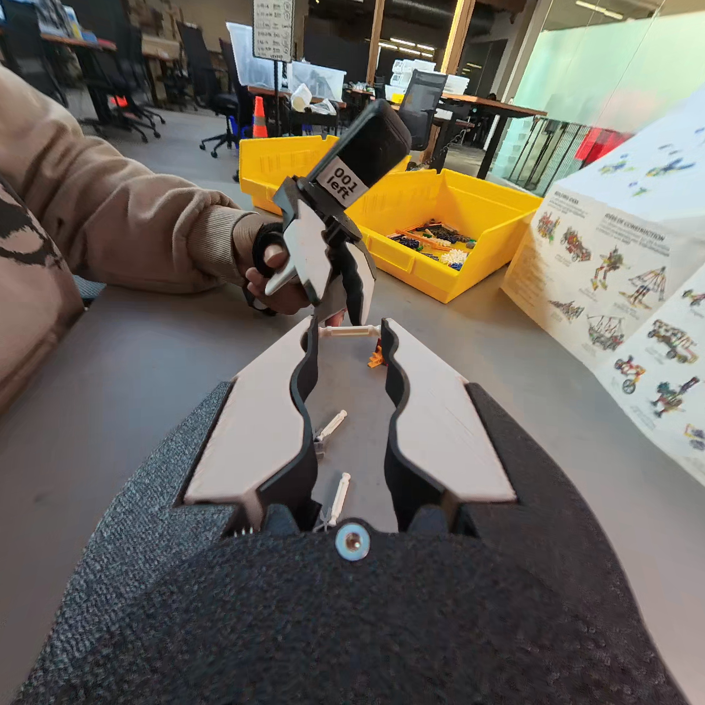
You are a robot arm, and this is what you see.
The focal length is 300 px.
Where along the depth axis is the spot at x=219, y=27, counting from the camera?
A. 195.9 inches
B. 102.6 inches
A

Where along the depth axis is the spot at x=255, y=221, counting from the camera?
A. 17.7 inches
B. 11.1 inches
B

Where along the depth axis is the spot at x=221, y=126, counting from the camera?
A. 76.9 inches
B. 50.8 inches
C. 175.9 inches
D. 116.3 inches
C

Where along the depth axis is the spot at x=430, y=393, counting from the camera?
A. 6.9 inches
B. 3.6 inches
B

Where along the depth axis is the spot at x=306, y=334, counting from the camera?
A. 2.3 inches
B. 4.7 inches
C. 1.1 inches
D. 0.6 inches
B

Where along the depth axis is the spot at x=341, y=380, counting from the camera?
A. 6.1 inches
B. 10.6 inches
B

